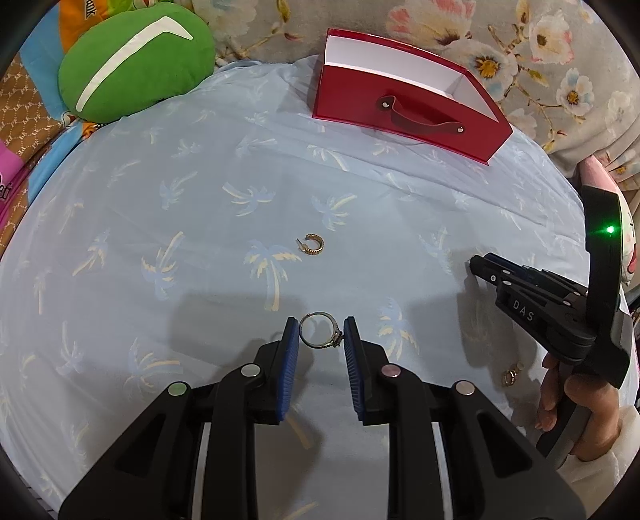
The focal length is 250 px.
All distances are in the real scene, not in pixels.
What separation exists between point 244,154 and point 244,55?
40.1 centimetres

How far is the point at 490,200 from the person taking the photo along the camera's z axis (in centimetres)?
28.4

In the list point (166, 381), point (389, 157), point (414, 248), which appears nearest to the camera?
point (166, 381)

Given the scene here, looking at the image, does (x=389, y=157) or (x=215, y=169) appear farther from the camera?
(x=389, y=157)

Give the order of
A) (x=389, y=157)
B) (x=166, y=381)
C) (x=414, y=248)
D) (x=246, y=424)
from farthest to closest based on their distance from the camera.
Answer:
1. (x=389, y=157)
2. (x=414, y=248)
3. (x=166, y=381)
4. (x=246, y=424)

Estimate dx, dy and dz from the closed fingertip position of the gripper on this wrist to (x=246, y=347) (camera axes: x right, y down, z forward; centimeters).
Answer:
(-4.6, 2.0, 1.3)

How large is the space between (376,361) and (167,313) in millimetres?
141

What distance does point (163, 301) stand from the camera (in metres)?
0.148

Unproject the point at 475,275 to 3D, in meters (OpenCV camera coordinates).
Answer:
(0.149, 0.015, 0.204)

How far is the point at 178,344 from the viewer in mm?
136

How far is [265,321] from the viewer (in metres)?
0.155

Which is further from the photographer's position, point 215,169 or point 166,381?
point 215,169

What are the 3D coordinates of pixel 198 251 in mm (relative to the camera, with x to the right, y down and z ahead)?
(-95, -7, 175)

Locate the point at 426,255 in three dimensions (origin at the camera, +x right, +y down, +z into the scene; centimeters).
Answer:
(9.5, -0.4, 20.6)

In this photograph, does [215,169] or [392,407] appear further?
[215,169]

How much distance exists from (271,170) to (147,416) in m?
0.234

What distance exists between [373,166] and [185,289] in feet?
0.757

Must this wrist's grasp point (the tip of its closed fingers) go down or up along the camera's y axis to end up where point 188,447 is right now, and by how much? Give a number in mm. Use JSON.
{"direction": "down", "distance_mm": 16}

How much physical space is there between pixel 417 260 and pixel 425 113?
243 millimetres

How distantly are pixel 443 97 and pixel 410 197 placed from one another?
0.594 ft

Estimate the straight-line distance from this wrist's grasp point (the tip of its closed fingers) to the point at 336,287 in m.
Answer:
0.050

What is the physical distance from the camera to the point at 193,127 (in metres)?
0.272

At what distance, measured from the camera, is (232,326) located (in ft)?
0.490

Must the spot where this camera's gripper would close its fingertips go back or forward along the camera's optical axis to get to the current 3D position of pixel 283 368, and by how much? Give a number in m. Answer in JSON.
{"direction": "back", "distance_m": 0.054}

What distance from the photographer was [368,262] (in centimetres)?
19.3

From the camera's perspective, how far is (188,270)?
0.165 metres

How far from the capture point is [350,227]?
20.9cm
